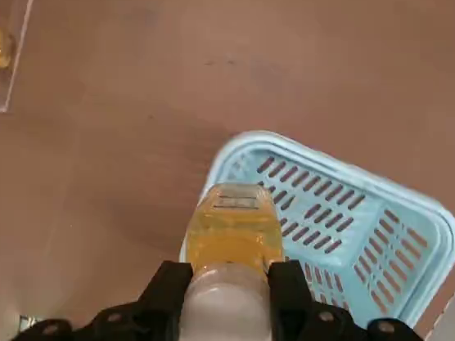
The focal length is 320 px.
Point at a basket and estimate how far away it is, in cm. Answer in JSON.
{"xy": [380, 236], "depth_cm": 53.0}
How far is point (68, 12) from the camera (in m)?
0.500
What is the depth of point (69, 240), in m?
0.597
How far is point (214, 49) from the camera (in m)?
0.510
